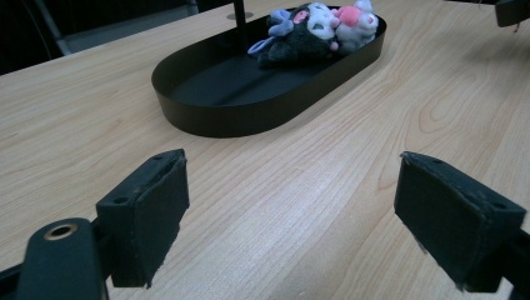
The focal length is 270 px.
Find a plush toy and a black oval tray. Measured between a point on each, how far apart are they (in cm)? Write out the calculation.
Plush toy: at (355, 30), depth: about 28.9 cm
Black oval tray: at (205, 95), depth: about 27.6 cm
Difference in the image plane: about 17.4 cm
Depth difference = 28.9 - 27.6 = 1.3 cm
Total distance = sqrt(difference in the image plane^2 + depth difference^2) = sqrt(17.4^2 + 1.3^2) = 17.4 cm
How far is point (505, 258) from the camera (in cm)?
6.2
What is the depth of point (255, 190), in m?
0.181
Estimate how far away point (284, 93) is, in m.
0.217
